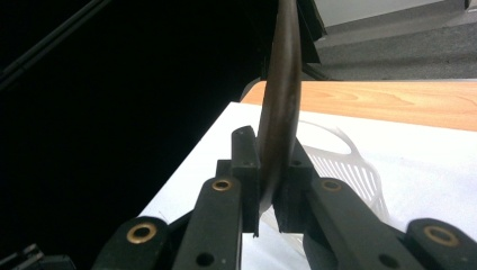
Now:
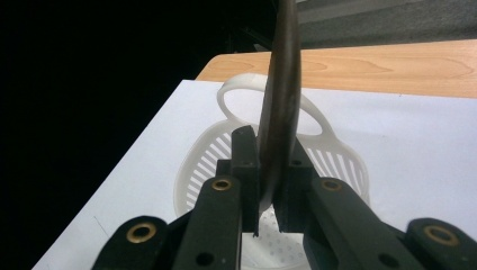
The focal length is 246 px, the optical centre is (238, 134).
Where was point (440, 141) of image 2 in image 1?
[446, 164]
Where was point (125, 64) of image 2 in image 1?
[173, 83]
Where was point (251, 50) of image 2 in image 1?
hidden
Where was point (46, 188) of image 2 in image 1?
[102, 189]
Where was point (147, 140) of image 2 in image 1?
[201, 151]
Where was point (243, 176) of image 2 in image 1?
on the gripper
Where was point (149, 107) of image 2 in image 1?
[190, 121]
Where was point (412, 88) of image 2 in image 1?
[429, 120]
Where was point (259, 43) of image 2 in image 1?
hidden
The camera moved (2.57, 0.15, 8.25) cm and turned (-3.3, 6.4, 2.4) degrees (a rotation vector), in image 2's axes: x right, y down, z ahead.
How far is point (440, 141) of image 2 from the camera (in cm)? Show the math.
Same point in image 1: (446, 164)
Lens distortion: small
Corrected for the turn = (446, 164) rotated by (3.3, -6.4, -2.4) degrees = (403, 140)
Shift in x = 403 - 440 = -37 px
Pixels from centre = 403 - 238 = 165 px
Depth = (focal length × move right - pixels from centre × move ahead) / shift = (246 × 2.57 - 165 × 8.25) / (-37) = (632.22 - 1361.25) / (-37) = -729.03 / (-37) = 19.7 cm
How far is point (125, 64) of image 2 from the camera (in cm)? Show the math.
Same point in image 1: (173, 83)
Lens distortion: small
Corrected for the turn = (173, 83) rotated by (3.3, -6.4, -2.4) degrees = (139, 69)
Shift in x = 139 - 125 = 14 px
Pixels from centre = 139 - 238 = -99 px
Depth = (focal length × move right - pixels from centre × move ahead) / shift = (246 × 2.57 - (-99) × 8.25) / 14 = (632.22 - (-816.75)) / 14 = 1448.97 / 14 = 103.5 cm
